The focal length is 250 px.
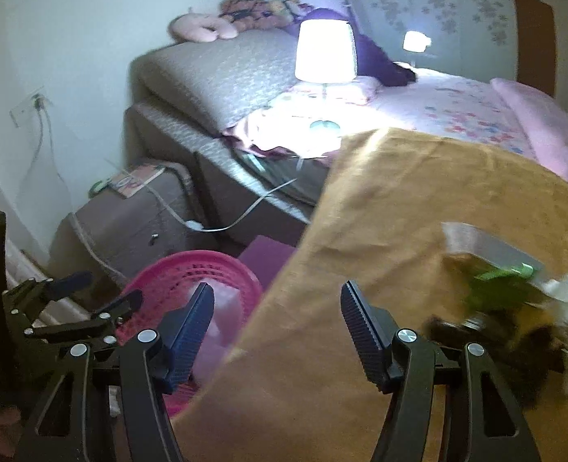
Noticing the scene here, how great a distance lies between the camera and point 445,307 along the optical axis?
15.1cm

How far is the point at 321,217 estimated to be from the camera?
26.4 centimetres

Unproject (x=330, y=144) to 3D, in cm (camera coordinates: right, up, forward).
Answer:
(13.9, 25.2, 70.2)

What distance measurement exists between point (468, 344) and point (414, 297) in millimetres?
102

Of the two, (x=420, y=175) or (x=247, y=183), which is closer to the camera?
(x=420, y=175)

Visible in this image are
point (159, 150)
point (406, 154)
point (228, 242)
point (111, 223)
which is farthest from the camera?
point (228, 242)

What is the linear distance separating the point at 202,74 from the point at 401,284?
96.1 centimetres

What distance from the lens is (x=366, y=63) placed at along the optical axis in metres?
1.090

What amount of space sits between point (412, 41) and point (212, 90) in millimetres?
1866

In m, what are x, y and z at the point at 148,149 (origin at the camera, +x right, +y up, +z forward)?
(-0.591, 0.355, 0.944)

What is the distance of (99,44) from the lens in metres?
0.599

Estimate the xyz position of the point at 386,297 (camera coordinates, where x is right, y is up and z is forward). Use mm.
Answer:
(75, -49, 168)

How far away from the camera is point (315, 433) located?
11.0cm

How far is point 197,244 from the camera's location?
98.0cm

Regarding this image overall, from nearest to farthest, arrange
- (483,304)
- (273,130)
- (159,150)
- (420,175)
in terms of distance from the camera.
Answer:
1. (483,304)
2. (420,175)
3. (273,130)
4. (159,150)

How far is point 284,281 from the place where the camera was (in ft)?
0.654

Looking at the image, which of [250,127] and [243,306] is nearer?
[243,306]

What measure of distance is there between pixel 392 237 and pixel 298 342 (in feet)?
0.393

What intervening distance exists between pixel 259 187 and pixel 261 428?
71.0cm

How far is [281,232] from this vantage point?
81.5 centimetres

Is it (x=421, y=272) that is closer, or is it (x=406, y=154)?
(x=421, y=272)

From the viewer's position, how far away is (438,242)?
19.3cm

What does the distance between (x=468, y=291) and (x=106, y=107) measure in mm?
1210
